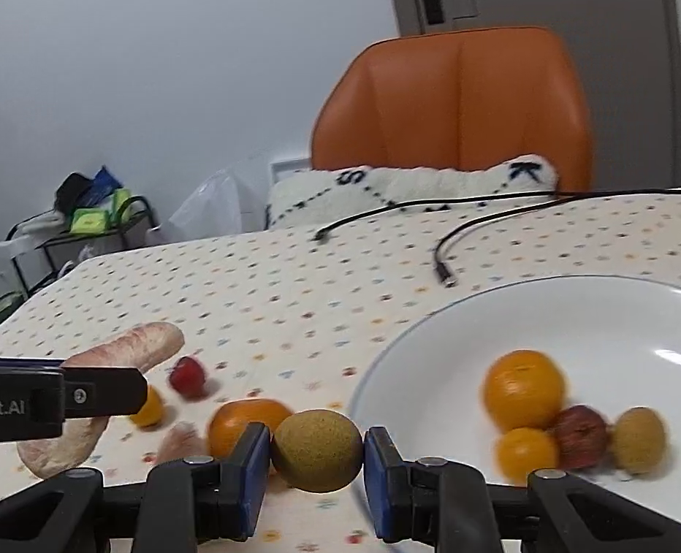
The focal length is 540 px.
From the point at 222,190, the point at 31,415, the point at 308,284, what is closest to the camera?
the point at 31,415

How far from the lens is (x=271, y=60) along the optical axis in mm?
1657

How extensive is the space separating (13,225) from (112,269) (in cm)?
201.2

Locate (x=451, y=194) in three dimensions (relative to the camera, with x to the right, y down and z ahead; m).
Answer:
(0.162, -0.120, 0.780)

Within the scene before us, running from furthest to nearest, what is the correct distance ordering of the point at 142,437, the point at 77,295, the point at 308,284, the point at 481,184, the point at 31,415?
the point at 481,184
the point at 77,295
the point at 308,284
the point at 142,437
the point at 31,415

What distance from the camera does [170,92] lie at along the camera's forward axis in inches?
69.26

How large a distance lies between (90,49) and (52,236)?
72.2 centimetres

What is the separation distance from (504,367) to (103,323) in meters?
0.350

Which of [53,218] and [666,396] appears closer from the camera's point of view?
[666,396]

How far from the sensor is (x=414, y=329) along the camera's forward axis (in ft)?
0.880

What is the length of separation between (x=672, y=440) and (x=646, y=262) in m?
0.192

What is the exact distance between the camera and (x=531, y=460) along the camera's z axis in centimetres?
19.5

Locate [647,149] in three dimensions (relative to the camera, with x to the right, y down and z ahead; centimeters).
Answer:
(99.0, -41.9, 153.0)

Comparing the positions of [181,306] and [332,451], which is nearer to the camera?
[332,451]

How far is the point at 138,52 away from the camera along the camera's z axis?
171.1 cm

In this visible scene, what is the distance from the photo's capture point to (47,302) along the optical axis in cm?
51.3

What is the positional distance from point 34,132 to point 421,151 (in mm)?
1755

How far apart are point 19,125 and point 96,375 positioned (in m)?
2.225

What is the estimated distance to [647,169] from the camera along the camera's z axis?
5.111ft

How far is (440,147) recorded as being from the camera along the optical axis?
2.884ft

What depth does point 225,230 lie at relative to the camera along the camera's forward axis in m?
1.664

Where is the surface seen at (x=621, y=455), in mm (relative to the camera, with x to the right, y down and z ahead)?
(114, 70, 191)

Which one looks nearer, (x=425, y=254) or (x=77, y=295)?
(x=425, y=254)
